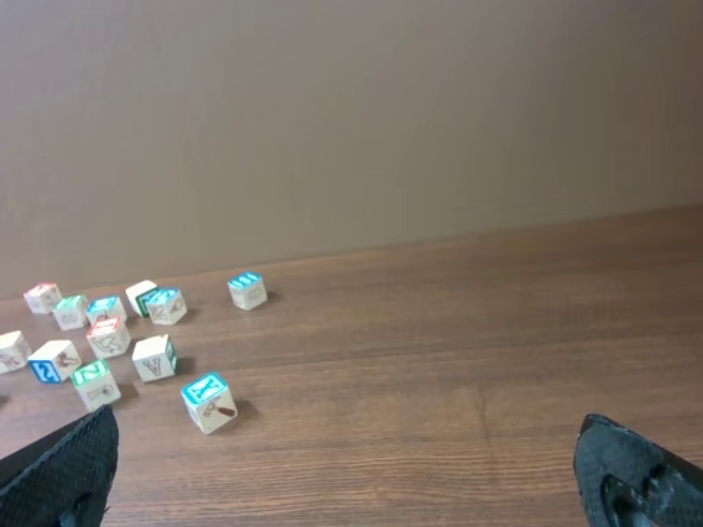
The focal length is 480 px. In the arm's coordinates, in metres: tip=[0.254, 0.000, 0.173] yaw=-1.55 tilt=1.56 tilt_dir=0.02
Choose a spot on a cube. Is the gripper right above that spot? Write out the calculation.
Cube: at (207, 394)
Spot straight below the gripper: below the image
Gap right in the image ~ -0.134 m
Gap up in the image ~ 0.213 m
Image right, in the arm's axes = (cos(yaw), sin(yaw)) = (cos(-1.55), sin(-1.55)) = (0.021, -1.000)
Image up, in the arm's axes = (-sin(yaw), cos(yaw)) = (1.000, 0.021)
Move = gap right * image right + gap up * image up = -0.134 * (0.021, -1.000) + 0.213 * (1.000, 0.021) = (0.210, 0.138) m
New position = tip + move = (0.254, 0.000) + (0.210, 0.138) = (0.464, 0.138) m
Length of the move = sqrt(0.210**2 + 0.138**2) = 0.251 m
Lined up (within 0.02 m)? 0.251 >= 0.02, so no
